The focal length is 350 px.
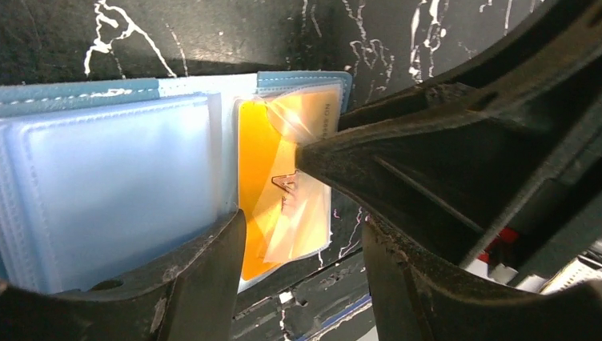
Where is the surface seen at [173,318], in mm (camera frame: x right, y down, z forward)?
(-27, 31, 73)

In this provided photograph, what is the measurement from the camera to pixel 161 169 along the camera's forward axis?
0.124 m

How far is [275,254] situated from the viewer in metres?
0.180

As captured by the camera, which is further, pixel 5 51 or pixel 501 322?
pixel 5 51

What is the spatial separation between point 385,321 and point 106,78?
120 mm

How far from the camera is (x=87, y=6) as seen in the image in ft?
0.351

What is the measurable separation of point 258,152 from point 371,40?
0.082 meters

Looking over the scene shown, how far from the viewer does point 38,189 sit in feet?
0.332

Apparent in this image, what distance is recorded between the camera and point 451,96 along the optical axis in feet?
0.450

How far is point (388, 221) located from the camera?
12.7 cm

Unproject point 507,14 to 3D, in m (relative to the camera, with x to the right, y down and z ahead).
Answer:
(0.138, -0.104, 0.228)

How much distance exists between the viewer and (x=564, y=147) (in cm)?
9.1

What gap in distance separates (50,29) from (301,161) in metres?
0.101

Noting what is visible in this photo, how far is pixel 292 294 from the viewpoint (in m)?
0.241

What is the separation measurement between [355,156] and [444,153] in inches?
1.37

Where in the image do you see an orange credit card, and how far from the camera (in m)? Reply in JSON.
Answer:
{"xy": [258, 163], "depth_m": 0.153}

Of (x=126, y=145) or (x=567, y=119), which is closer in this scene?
(x=567, y=119)
